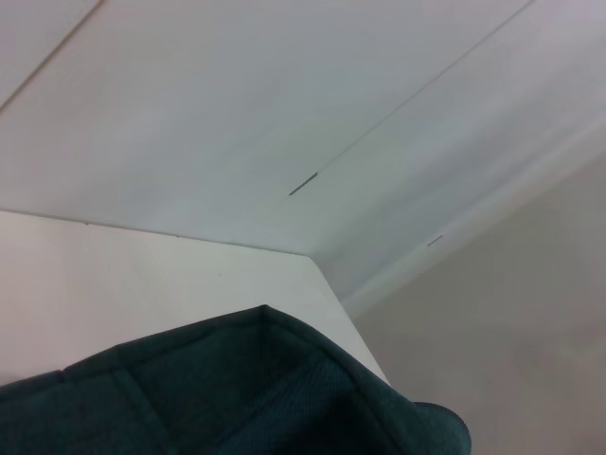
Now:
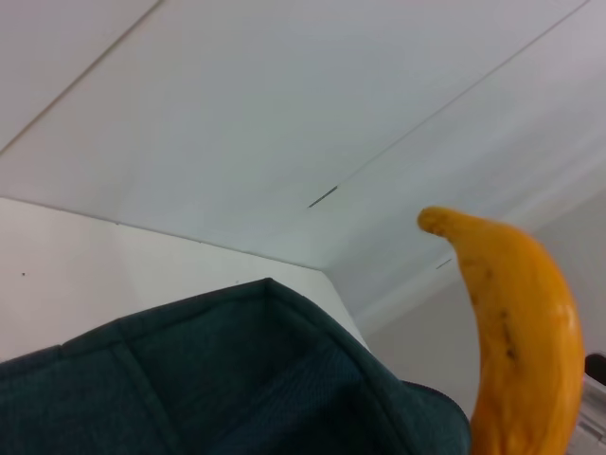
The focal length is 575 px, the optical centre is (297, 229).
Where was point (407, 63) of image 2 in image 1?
[382, 45]
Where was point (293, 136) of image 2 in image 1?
[265, 126]
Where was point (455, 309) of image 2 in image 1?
[447, 285]
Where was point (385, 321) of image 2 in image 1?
[378, 299]
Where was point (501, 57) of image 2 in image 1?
[482, 33]
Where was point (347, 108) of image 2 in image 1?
[320, 94]
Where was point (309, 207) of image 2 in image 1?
[289, 194]
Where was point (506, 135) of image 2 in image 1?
[491, 111]
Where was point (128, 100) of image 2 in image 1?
[80, 98]
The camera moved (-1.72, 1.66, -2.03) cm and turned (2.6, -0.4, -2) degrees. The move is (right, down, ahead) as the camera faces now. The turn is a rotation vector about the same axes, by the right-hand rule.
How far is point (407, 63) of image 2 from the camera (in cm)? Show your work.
Same point in image 1: (382, 45)
Lens distortion: small
With the camera's turn undone = (382, 45) rotated by (-2.6, 0.4, 2) degrees = (391, 76)
Parallax in x = 391 - 407 = -16 px
Pixels from centre = 391 - 297 = 94 px
Depth = (focal length * move right - pixels from centre * move ahead) / parallax = (575 * (-1.72) - 94 * (-2.03)) / (-16) = (-989 - (-190.82)) / (-16) = -798.18 / (-16) = 49.9 cm
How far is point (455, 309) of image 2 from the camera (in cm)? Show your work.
Same point in image 1: (447, 285)
Lens distortion: small
With the camera's turn undone = (447, 285) rotated by (-2.6, 0.4, 2) degrees = (450, 317)
Parallax in y = 317 - 309 = 8 px, too small to triangulate
Estimated depth ≈ 144.5 cm
